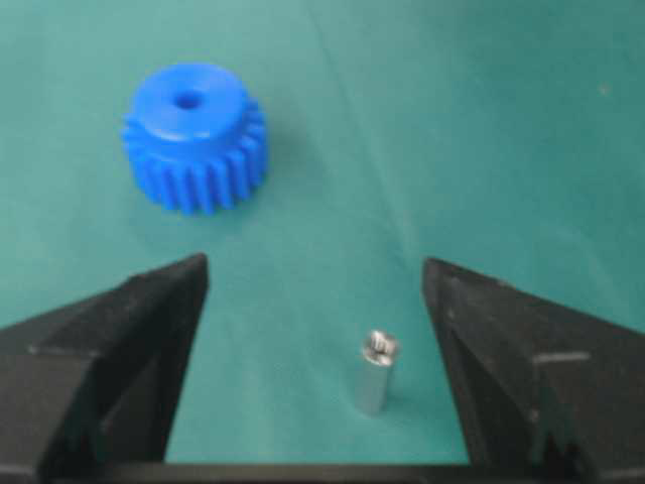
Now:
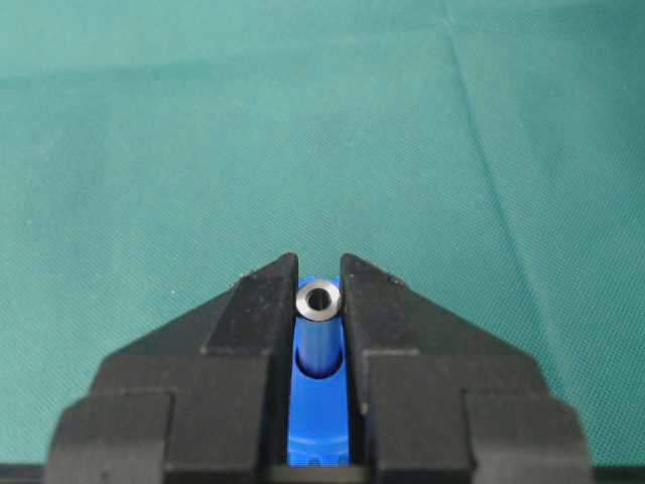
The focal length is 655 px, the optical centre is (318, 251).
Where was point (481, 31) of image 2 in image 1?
out of view
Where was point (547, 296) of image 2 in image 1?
[358, 104]
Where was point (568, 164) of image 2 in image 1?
[375, 31]
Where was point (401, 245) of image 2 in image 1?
[257, 82]
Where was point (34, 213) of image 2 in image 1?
out of view
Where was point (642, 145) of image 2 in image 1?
[426, 18]
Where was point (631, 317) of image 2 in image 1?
[415, 111]
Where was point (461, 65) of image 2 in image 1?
out of view
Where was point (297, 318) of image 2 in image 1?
moved
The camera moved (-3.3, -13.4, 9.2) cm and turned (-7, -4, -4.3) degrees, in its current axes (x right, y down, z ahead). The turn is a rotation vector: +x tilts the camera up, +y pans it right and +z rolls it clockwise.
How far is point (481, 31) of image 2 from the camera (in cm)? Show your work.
Same point in image 1: out of view, so can't triangulate
Estimated depth ≈ 30.2 cm
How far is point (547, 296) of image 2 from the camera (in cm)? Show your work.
Same point in image 1: (358, 104)
Lens distortion: small
Corrected for the turn = (358, 104) rotated by (7, 4, 4.3) degrees = (421, 21)
Disparity in y = 21 - 296 = -275 px
Pixels from centre = 21 - 251 = -230 px
Depth = (focal length * move down - pixels from centre * move ahead) / disparity = (655 * (-13.4) - (-230) * 9.2) / (-275) = (-8777 - (-2116)) / (-275) = -6661 / (-275) = 24.2 cm
